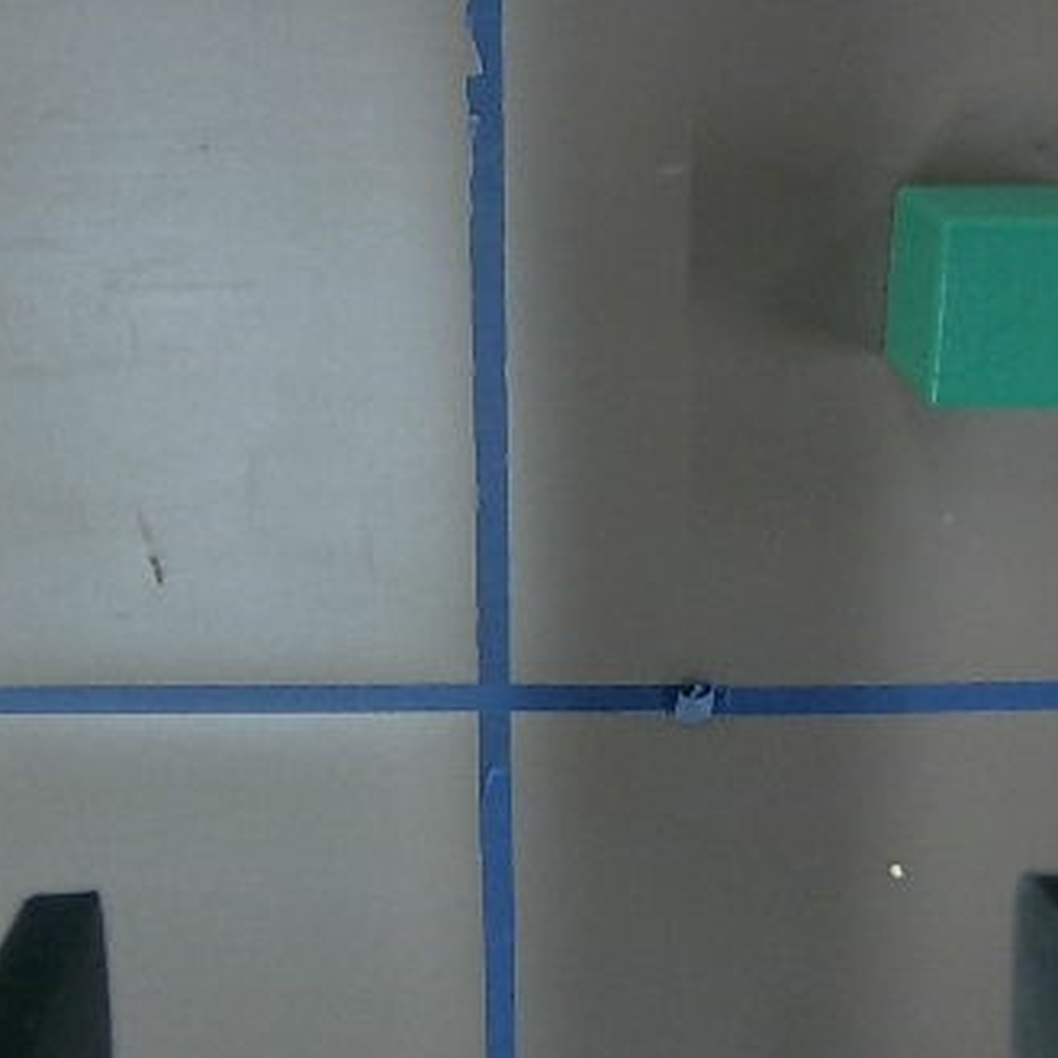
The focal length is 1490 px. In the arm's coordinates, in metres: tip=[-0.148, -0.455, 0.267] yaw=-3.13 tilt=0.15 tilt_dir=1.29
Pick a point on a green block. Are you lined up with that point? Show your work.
Green block: at (1014, 278)
Going straight down, the gripper lands at: (521, 337)
Gap right in the image ~ 0.121 m
Gap up in the image ~ 0.026 m
Image right, in the arm's axes = (cos(yaw), sin(yaw)) = (cos(-3.13), sin(-3.13)) = (-1.000, -0.012)
Image up, in the arm's axes = (-sin(yaw), cos(yaw)) = (0.012, -1.000)
Move = gap right * image right + gap up * image up = 0.121 * (-1.000, -0.012) + 0.026 * (0.012, -1.000) = (-0.121, -0.027) m
New position = tip + move = (-0.148, -0.455) + (-0.121, -0.027) = (-0.269, -0.482) m
Distance to move = sqrt((-0.121)**2 + (-0.027)**2) = 0.124 m
Lined up (within 0.02 m)? 0.124 >= 0.02, so no
